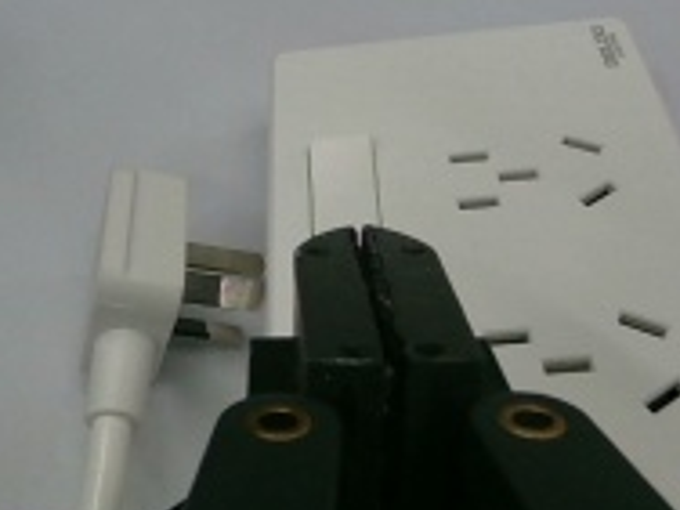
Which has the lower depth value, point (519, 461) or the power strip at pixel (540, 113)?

point (519, 461)

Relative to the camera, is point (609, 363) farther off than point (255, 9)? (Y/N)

N.

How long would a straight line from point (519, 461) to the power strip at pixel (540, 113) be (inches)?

4.7

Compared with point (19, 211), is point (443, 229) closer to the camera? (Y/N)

Y.

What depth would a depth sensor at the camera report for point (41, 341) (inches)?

6.9

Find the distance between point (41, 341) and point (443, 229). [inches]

3.7

